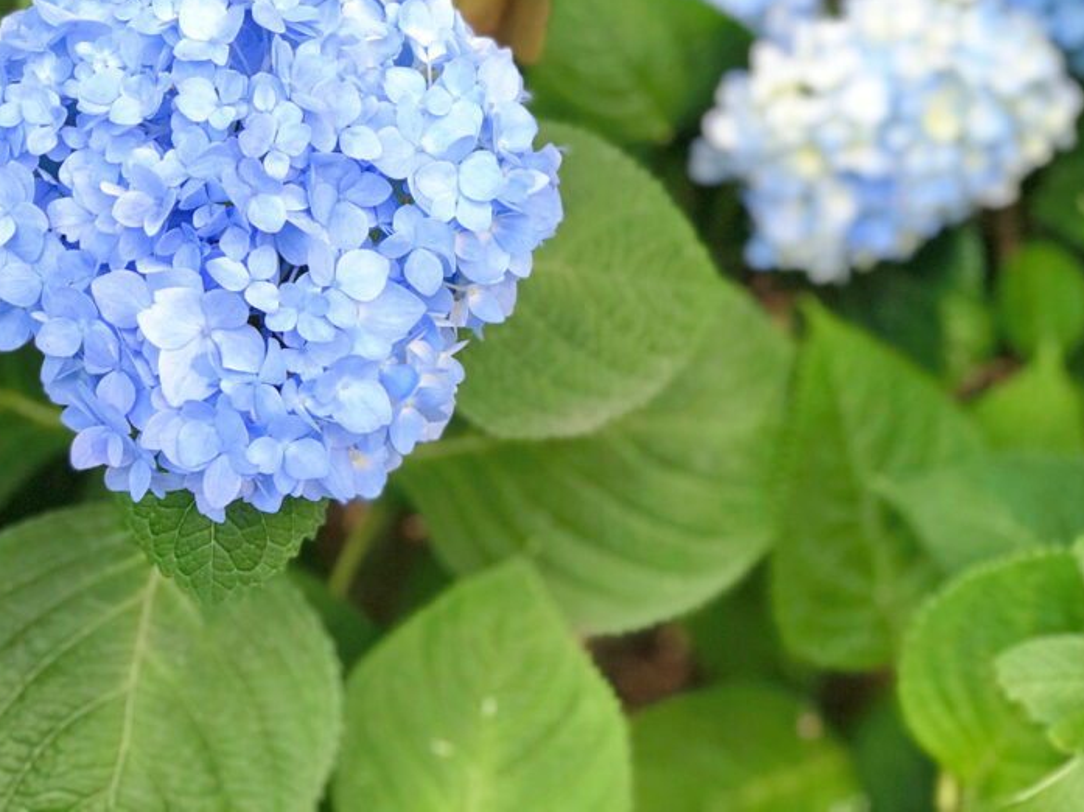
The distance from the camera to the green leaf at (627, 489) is 23.5 in.
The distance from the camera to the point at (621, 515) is 23.4 in.
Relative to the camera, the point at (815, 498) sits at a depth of 24.0 in.
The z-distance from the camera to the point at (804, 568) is 24.1 in.
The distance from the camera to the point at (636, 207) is 21.0 in.
